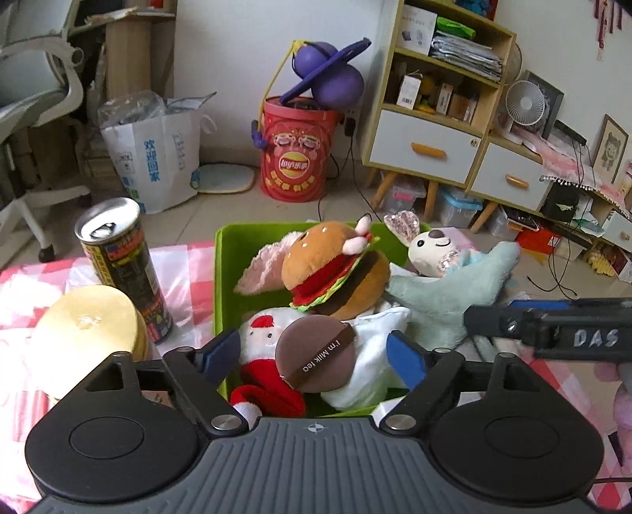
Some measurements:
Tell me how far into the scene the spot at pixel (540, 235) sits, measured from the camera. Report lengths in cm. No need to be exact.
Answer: 106 centimetres.
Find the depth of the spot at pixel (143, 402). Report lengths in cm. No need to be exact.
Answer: 6 centimetres.
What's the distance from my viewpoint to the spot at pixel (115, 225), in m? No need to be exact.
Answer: 0.17 metres.
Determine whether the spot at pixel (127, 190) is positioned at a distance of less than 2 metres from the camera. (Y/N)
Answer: Y.
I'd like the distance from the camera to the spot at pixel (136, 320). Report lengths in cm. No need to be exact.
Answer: 15 centimetres.
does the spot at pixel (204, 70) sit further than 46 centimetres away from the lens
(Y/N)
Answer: Y.
